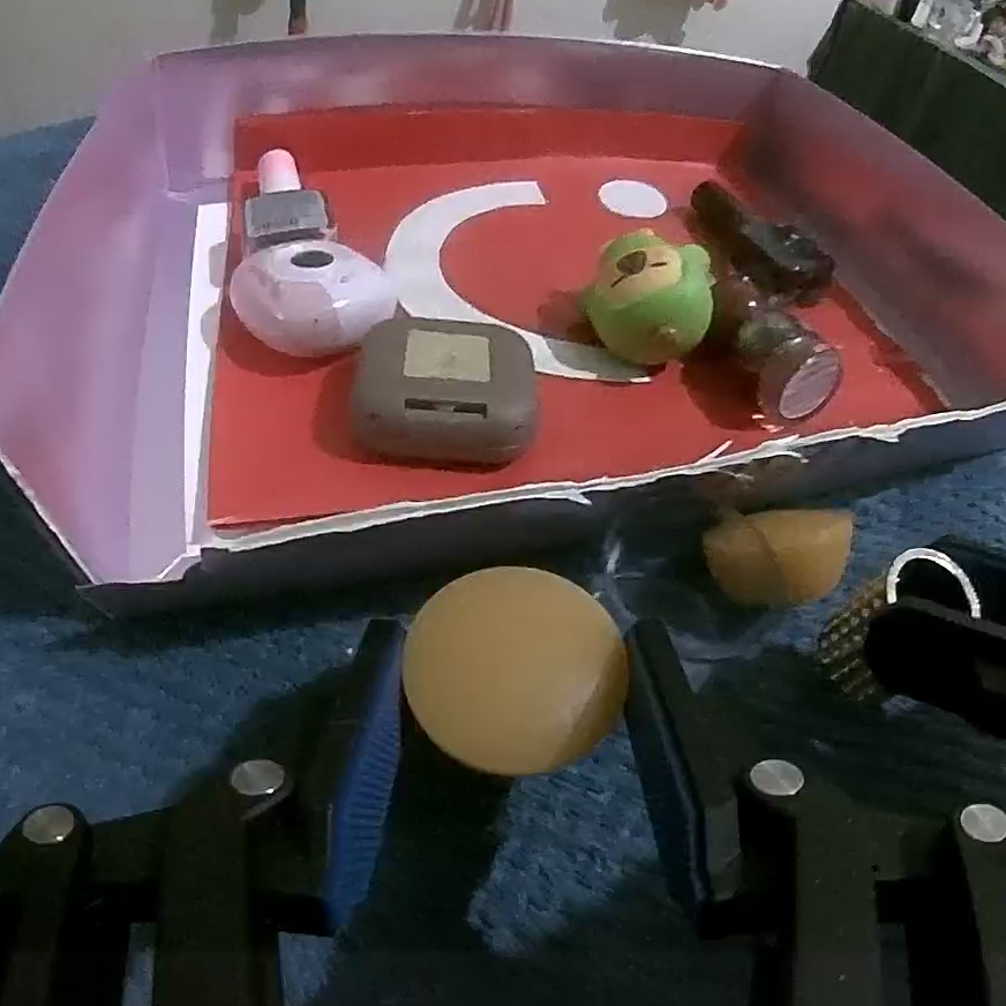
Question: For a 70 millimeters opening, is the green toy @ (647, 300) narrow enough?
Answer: yes

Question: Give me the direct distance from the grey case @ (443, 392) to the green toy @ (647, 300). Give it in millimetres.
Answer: approx. 73 millimeters

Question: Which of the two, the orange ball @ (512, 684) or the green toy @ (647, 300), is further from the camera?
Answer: the green toy

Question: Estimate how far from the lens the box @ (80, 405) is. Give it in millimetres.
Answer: approx. 146 millimeters

